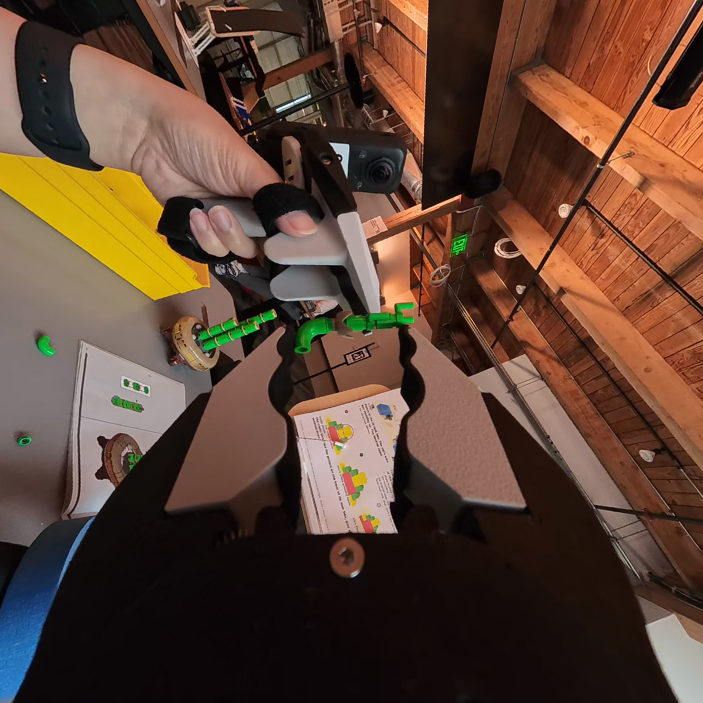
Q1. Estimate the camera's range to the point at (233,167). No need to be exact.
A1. 17 cm

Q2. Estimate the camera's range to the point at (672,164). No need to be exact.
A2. 195 cm

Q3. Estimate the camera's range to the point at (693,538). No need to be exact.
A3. 301 cm

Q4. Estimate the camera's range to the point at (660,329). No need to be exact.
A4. 251 cm

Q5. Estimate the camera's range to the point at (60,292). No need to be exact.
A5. 35 cm

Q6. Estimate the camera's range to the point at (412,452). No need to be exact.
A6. 7 cm

